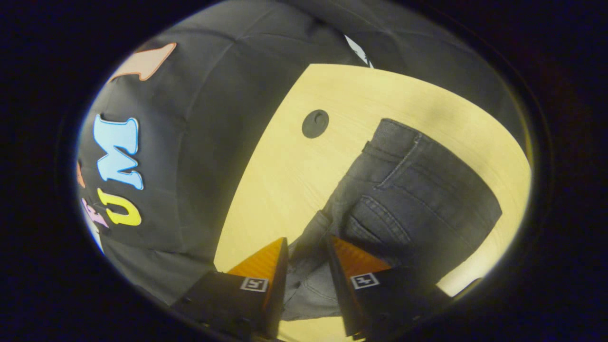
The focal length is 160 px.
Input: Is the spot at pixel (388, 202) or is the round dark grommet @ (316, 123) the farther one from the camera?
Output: round dark grommet @ (316, 123)
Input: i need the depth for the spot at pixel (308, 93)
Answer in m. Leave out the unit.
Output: 0.25
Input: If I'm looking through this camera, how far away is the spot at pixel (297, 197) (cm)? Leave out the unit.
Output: 23
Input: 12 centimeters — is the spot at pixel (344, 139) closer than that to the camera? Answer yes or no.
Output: No.
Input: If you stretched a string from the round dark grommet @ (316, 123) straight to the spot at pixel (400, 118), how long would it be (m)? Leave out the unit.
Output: 0.13
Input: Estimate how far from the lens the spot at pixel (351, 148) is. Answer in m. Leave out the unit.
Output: 0.18
